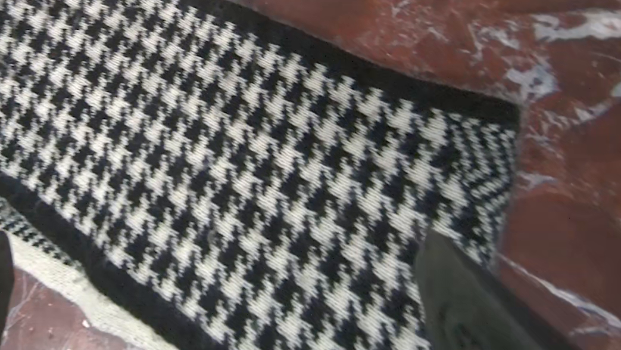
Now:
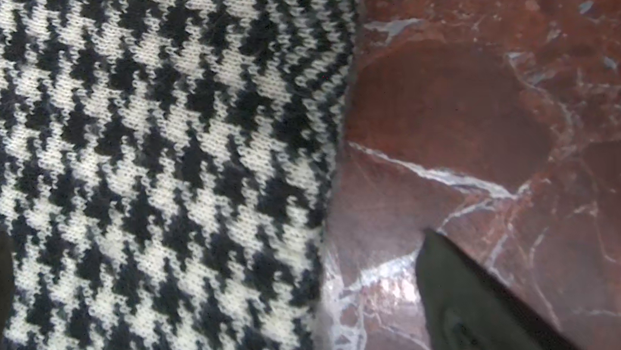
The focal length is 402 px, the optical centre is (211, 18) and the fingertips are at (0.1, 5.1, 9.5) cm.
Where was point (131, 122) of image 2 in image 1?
[336, 192]
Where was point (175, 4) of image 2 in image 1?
[380, 120]
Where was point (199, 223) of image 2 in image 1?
[381, 279]
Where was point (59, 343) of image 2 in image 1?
[248, 349]
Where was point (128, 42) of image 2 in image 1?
[341, 136]
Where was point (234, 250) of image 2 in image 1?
[411, 305]
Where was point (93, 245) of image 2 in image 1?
[290, 276]
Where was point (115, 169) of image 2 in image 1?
[318, 222]
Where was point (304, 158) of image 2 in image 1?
[474, 248]
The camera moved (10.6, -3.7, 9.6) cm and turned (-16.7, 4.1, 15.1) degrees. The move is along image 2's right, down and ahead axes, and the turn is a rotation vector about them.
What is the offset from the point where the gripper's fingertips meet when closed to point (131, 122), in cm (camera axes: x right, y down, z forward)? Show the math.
Match in image 1: (336, 192)
Lens distortion: small
With the camera's turn undone = (336, 192) rotated by (16.7, -4.1, -15.1) degrees = (321, 34)
Parallax in x = 321 - 131 = 190 px
Pixels from centre = 321 - 211 = 110 px
Depth = (focal length * move right - pixels from centre * move ahead) / parallax = (402 * 10.6 - 110 * 9.6) / 190 = (4261.2 - 1056) / 190 = 3205.2 / 190 = 16.9 cm
Right of the camera: about -3.3 cm
Down from the camera: about 4.0 cm
From the fingertips = (right, down, depth) - fingertips = (-3.3, 4.0, 16.9) - (0.1, 5.1, 9.5) = (-3.4, -1.1, 7.4) cm
Would the fingertips close on that exact spot? no
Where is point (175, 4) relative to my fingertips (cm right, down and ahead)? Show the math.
Match in image 1: (380, 120)
Lens distortion: small
With the camera's turn undone = (380, 120) rotated by (16.7, -4.1, -15.1) degrees = (350, -41)
Parallax in x = 350 - 175 = 175 px
Pixels from centre = 350 - 211 = 139 px
Depth = (focal length * move right - pixels from centre * move ahead) / parallax = (402 * 10.6 - 139 * 9.6) / 175 = (4261.2 - 1334.4) / 175 = 2926.8 / 175 = 16.7 cm
Right of the camera = (x - centre x) * depth / focal length = (175 - 211) * 16.7 / 402 = -1.5 cm
Down from the camera = (y - centre y) * depth / focal length = (4 - 18) * 16.7 / 402 = -0.6 cm
From the fingertips = (right, down, depth) - fingertips = (-1.5, -0.6, 16.7) - (0.1, 5.1, 9.5) = (-1.6, -5.7, 7.2) cm
Would the fingertips close on that exact spot? no
